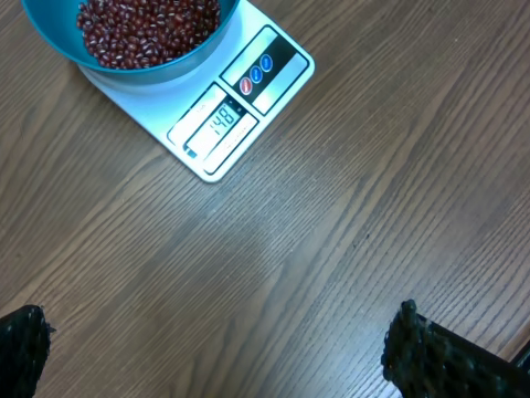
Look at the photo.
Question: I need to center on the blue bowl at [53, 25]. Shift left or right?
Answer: left

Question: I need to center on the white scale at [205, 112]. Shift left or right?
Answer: left

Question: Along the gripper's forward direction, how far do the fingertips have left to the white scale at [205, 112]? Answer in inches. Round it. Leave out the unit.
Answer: 10

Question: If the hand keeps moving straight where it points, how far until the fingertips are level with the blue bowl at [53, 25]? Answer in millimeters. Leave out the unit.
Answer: 231

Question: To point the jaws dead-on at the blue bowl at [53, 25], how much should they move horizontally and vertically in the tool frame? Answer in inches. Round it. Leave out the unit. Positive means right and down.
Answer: (-5, -3)

